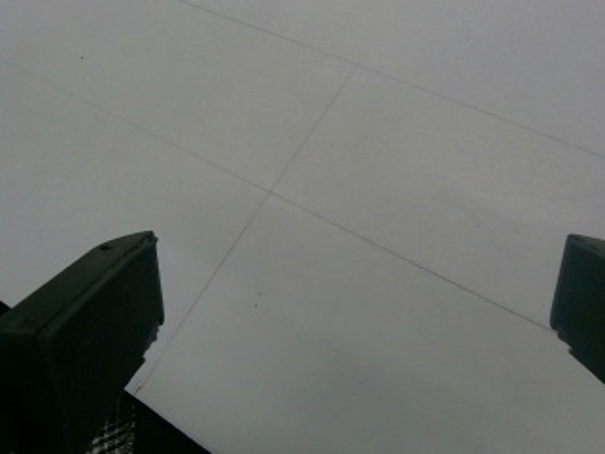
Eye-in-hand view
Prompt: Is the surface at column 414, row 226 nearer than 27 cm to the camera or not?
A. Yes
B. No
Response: A

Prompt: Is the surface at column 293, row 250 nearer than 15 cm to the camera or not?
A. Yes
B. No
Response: B

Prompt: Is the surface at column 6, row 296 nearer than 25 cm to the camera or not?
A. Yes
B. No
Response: A

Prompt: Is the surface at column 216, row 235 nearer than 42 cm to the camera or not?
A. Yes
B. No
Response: A

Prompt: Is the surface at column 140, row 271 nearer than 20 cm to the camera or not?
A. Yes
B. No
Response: A

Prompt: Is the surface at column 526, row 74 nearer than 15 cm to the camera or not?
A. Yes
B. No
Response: B

